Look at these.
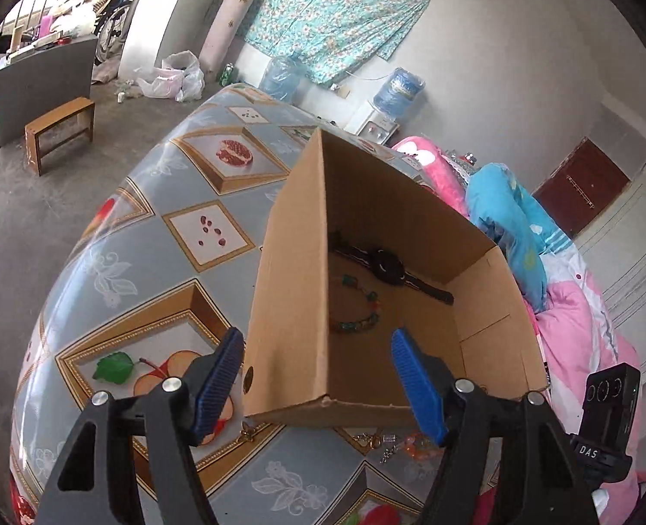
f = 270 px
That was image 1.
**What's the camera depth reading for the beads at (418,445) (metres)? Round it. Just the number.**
0.21

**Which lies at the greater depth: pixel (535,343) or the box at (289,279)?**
pixel (535,343)

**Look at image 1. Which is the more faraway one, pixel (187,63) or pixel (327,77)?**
pixel (327,77)

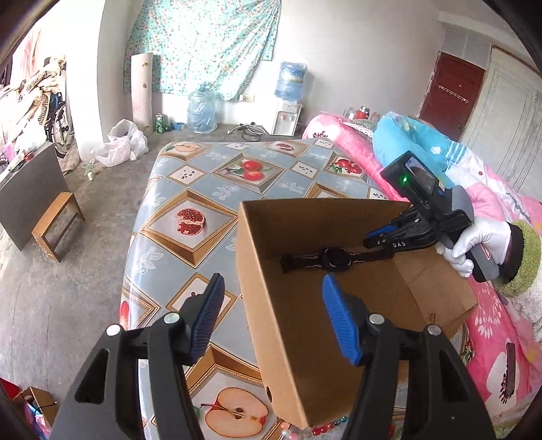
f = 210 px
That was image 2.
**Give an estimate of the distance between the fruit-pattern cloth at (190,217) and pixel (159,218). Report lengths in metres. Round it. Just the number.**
0.06

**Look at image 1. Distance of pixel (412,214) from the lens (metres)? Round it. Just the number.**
0.29

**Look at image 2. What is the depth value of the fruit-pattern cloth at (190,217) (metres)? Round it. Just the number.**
0.34

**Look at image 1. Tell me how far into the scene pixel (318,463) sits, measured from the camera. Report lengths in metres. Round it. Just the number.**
0.16

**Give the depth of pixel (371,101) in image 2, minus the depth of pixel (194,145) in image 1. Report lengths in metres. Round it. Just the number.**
1.59

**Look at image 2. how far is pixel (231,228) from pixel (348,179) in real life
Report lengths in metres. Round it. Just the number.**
0.35

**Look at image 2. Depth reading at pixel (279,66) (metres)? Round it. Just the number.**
1.52

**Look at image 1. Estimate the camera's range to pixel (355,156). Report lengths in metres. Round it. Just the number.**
0.24

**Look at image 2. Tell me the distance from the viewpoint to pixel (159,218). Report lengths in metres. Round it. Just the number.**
0.32

